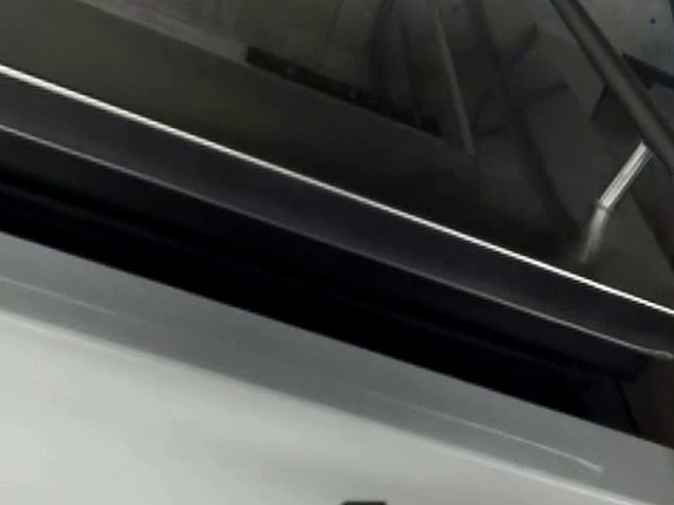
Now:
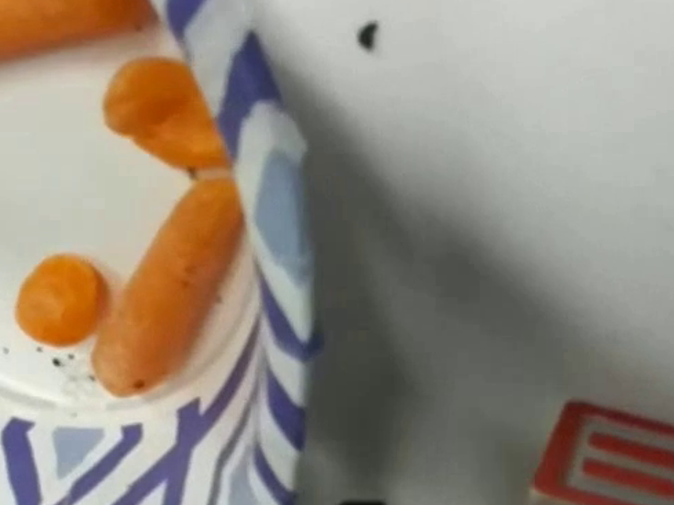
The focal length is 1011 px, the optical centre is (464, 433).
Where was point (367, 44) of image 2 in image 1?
out of view
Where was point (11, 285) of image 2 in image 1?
out of view
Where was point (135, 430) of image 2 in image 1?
out of view
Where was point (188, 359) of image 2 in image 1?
out of view
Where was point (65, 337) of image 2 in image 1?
out of view
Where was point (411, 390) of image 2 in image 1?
out of view
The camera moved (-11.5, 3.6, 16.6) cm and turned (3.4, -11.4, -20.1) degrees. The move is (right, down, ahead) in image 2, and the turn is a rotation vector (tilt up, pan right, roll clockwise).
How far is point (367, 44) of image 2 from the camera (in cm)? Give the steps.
In image 1: out of view, so can't triangulate
Estimated depth ≈ 15.2 cm
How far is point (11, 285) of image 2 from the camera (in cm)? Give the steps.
In image 1: out of view, so can't triangulate
Estimated depth ≈ 19.5 cm
